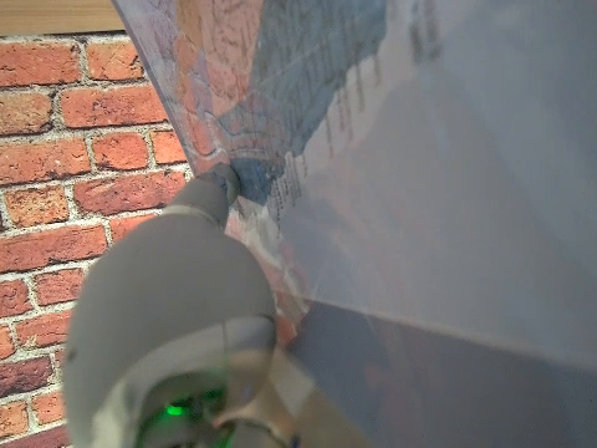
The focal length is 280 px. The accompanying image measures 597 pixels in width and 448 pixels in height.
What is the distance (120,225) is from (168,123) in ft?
0.63

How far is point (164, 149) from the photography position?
0.49 m

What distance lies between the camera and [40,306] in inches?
17.98

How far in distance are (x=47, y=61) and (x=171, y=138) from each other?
21.1cm

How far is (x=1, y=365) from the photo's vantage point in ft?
1.47

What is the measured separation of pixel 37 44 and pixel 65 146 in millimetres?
148

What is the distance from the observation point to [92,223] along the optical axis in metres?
0.47

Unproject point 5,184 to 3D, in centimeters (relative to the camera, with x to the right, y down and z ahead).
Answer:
(-48.4, -5.9, 42.5)

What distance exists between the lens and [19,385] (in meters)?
0.46

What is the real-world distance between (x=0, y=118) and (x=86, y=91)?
134mm

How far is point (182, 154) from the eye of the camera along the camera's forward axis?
50.5cm

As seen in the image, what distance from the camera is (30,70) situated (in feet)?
1.39

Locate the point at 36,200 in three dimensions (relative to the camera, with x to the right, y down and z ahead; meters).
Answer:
(-0.445, -0.036, 0.440)

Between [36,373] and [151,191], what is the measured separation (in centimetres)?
37.0

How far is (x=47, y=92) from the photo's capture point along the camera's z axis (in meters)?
0.43

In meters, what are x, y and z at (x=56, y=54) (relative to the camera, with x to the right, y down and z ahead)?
(-0.396, -0.255, 0.432)

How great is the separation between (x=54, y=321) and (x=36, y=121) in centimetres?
32.0

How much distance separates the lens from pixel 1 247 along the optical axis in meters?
0.43
